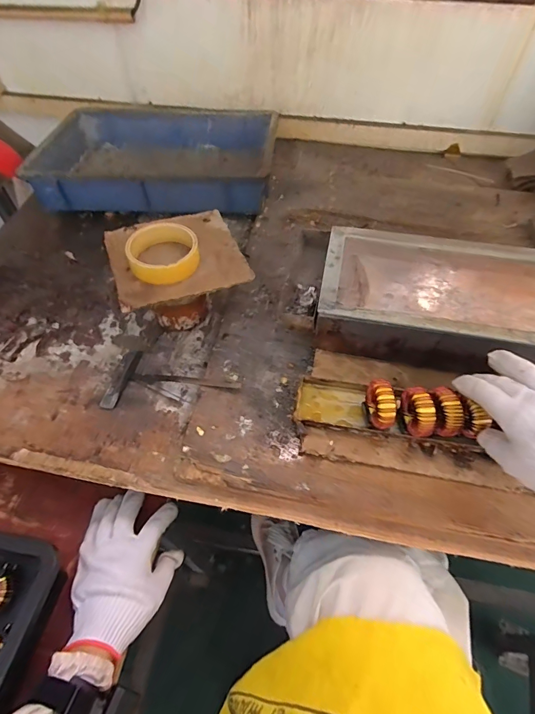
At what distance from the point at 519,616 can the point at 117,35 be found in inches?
61.87

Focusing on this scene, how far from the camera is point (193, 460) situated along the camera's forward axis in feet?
1.416

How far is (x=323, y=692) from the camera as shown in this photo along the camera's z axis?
1.192 ft

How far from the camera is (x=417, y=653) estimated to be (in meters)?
0.352

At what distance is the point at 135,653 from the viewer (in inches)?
24.92

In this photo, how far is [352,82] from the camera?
0.791 meters

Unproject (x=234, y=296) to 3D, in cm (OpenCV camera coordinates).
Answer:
(-5.1, -9.2, 58.0)

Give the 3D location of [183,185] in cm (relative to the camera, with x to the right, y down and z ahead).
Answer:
(-14.1, -28.5, 63.3)

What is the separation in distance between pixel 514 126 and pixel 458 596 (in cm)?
89.2

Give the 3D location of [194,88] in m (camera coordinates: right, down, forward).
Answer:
(-0.163, -0.598, 0.846)

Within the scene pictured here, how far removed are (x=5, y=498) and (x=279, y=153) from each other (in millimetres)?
822

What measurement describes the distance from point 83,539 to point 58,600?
66 mm

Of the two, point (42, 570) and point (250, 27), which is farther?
point (250, 27)

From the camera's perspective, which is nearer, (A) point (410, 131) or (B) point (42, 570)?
(B) point (42, 570)

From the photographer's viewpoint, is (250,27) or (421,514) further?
(250,27)

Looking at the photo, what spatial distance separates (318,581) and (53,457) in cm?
34.5

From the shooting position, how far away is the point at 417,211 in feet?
2.327

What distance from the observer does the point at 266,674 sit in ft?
1.389

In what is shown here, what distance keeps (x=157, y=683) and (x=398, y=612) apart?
88.4 centimetres

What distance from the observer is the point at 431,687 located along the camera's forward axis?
0.341 meters

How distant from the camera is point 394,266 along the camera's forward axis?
1.597 feet

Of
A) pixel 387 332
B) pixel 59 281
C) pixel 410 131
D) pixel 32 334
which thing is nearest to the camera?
pixel 387 332

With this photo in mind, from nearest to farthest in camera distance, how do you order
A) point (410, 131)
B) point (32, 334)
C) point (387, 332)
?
point (387, 332), point (32, 334), point (410, 131)
